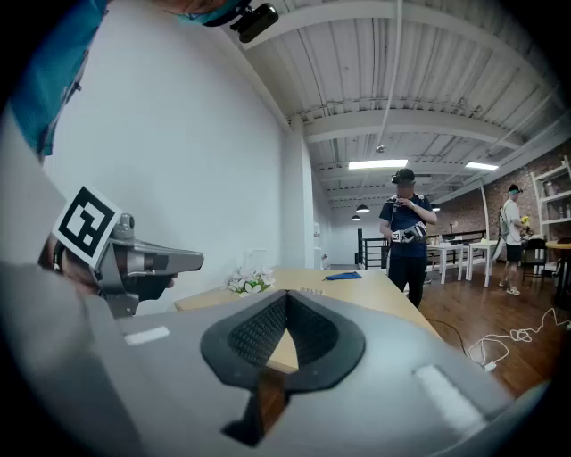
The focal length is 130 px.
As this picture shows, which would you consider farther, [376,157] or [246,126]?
[376,157]

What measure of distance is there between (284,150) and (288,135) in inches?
11.12

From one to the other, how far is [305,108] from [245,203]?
1.786 metres

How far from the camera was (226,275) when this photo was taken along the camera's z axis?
0.788 metres

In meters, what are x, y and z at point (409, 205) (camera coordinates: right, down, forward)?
(1.017, -0.145, 0.898)

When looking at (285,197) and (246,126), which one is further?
(285,197)

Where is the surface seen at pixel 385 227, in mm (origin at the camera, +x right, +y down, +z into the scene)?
(944, 41, 1142)

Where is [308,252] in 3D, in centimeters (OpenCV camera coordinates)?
(24.9, 37.3, 168.3)

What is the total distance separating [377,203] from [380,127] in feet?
12.093

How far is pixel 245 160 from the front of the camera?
1.007 metres

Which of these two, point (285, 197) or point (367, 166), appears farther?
point (367, 166)

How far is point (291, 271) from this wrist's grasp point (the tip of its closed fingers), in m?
1.085

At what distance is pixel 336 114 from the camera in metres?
1.711

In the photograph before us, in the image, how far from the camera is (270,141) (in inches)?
54.89

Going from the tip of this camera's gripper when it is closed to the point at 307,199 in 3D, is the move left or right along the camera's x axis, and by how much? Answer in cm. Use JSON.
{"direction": "right", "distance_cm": 25.8}

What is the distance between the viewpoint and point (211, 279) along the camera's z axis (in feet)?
2.229

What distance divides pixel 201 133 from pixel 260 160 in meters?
0.653

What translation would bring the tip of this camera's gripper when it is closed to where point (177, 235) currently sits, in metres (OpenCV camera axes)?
(-0.515, 0.005, 0.421)

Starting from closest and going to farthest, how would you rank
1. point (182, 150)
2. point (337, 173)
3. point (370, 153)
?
point (182, 150) → point (370, 153) → point (337, 173)

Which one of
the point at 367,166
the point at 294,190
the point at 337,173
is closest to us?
the point at 294,190

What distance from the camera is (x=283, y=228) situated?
1631mm

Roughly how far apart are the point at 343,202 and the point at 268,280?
5154 millimetres

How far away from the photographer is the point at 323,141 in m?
2.404

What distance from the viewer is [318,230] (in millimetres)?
2340

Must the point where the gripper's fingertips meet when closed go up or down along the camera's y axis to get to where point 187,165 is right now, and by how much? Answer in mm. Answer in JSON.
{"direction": "up", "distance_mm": 350}

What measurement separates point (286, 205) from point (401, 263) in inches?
54.66

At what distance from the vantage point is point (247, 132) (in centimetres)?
100.9
